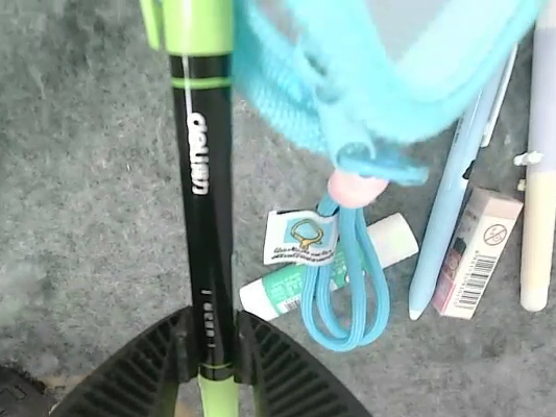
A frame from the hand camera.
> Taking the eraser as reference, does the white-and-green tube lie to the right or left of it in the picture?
left
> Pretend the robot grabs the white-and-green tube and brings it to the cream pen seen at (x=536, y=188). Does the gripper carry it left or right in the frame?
right
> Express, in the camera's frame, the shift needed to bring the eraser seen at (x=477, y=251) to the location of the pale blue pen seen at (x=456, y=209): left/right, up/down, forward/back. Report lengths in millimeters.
left by 10, up by 19, back by 2
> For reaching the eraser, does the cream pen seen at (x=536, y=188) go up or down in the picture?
down
